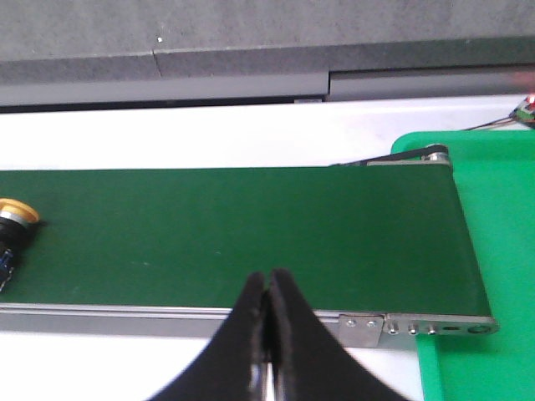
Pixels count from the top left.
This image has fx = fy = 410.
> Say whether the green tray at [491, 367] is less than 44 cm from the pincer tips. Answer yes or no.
yes
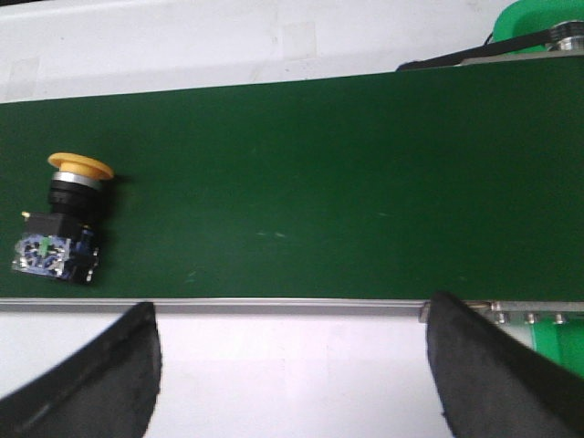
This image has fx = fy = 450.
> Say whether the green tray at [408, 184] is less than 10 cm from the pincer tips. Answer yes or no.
no
